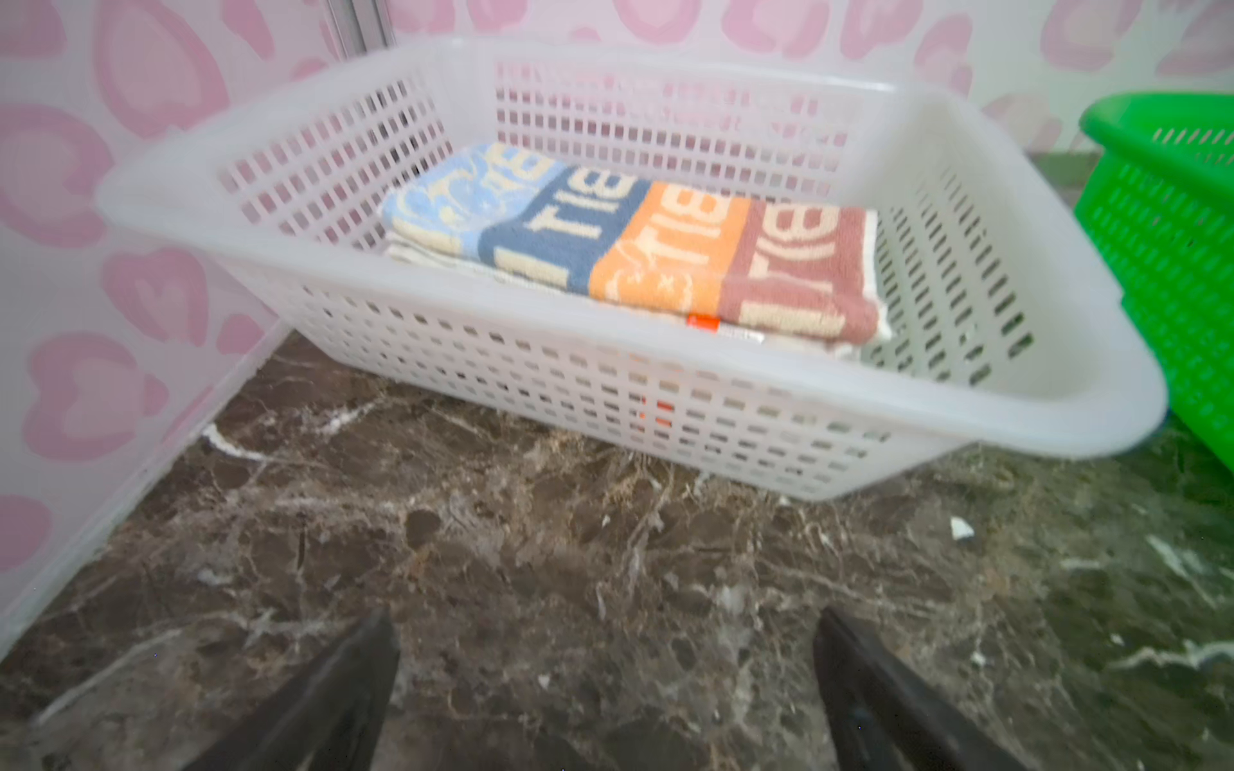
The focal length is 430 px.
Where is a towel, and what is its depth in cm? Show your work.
Location: (623, 239)
Opposite edges: (391, 193), (874, 281)
Span in pixels = √((874 - 391)² + (281 - 193)²) = 491 px
Actual span ≈ 25.5 cm
Distance from the camera = focal length × actual span / span in pixels = 430 × 25.5 / 491 = 22.3 cm
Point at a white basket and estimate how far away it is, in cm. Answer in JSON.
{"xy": [1017, 362], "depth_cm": 13.3}
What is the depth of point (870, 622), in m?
0.168
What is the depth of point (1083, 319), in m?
0.121
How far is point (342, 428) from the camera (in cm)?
22.4
